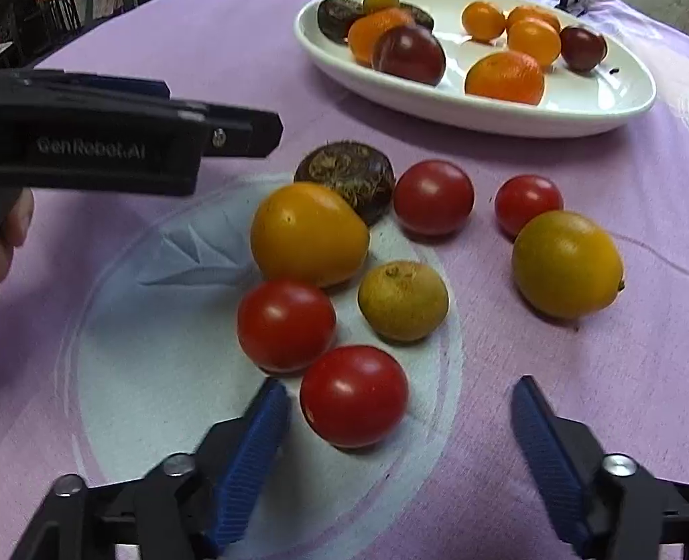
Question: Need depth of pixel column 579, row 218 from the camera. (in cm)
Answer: 12.7 centimeters

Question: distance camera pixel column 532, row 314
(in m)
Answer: 0.140 meters

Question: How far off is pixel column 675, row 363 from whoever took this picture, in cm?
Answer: 12.1 centimeters

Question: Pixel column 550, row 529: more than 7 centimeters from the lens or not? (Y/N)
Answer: Y

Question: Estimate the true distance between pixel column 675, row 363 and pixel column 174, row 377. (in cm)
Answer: 18.9 centimeters

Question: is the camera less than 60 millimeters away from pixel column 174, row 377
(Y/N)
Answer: N

